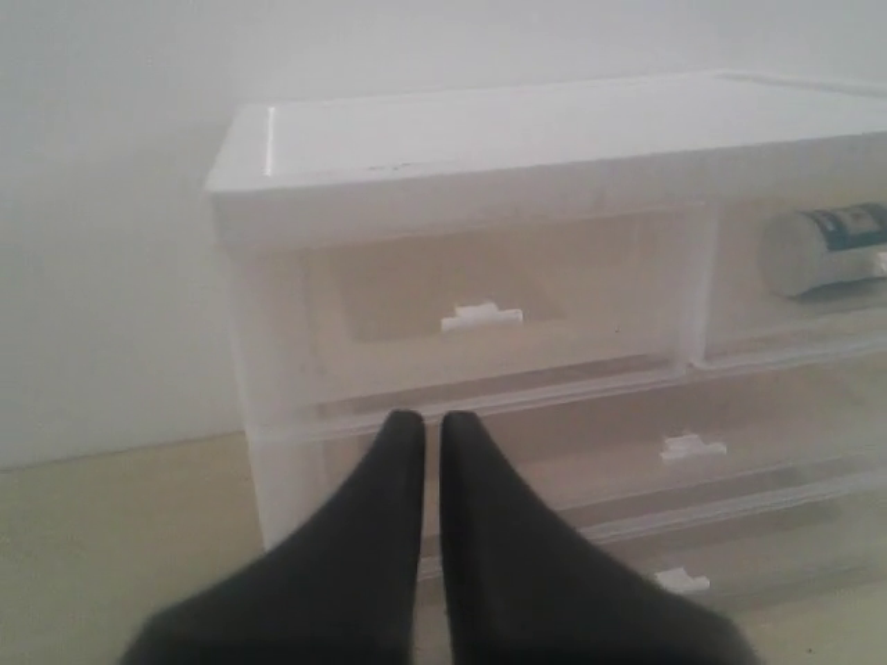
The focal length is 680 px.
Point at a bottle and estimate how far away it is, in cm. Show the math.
Pixel: (811, 250)
Edges: (819, 209), (828, 284)
Apparent span = √((828 − 819)² + (284 − 209)²) = 76 px
Real span ≈ 3.3 cm
Depth = focal length × real span / apparent span = 680 × 3.3 / 76 = 29.5 cm
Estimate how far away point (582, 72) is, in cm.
48.1
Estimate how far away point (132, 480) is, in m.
0.50
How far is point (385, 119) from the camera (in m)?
0.36
